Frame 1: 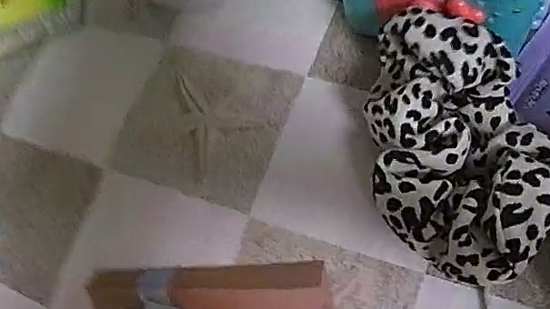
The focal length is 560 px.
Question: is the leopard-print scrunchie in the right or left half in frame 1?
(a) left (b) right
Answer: (b) right

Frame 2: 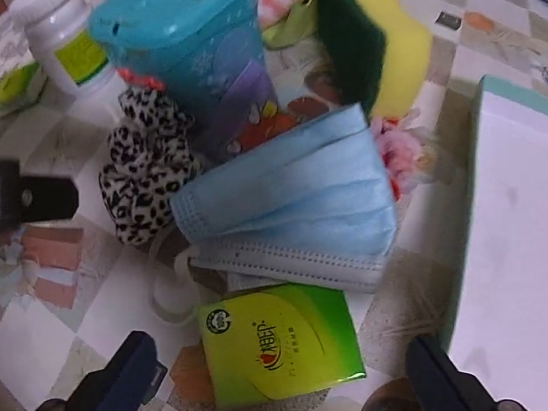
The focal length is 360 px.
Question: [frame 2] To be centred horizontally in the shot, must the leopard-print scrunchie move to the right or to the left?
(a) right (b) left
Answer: (a) right

